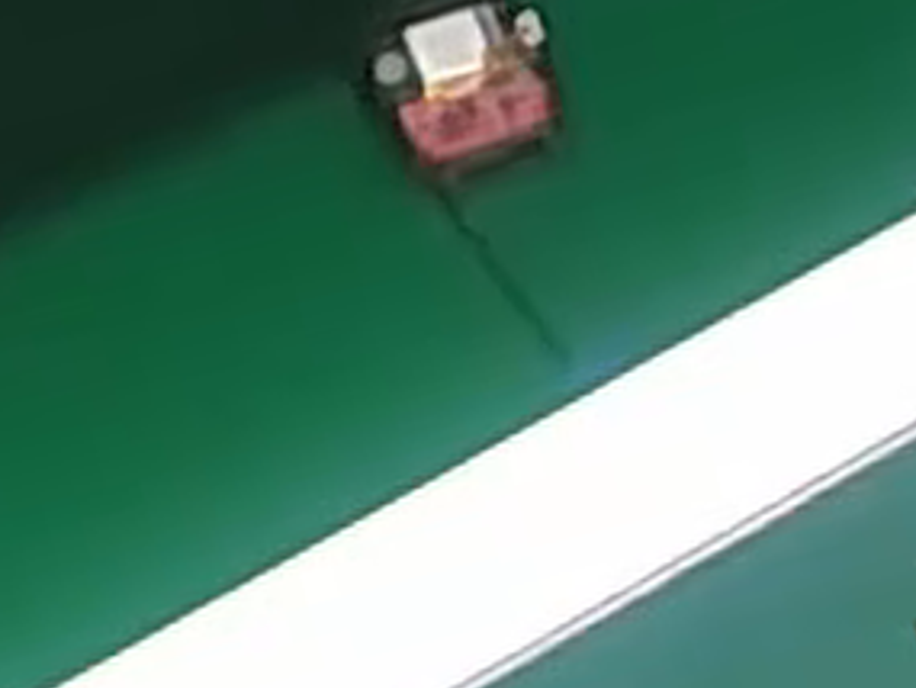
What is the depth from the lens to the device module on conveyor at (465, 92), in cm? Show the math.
Edges: (379, 116), (554, 61)
Physical size across the line of sight ≈ 3.9 cm
Apparent size = √((554 − 379)² + (116 − 61)²) = 183 px
Focal length ≈ 2510 px
Depth = focal length × physical size ÷ apparent size = 2510 × 3.9 ÷ 183 = 53.5 cm
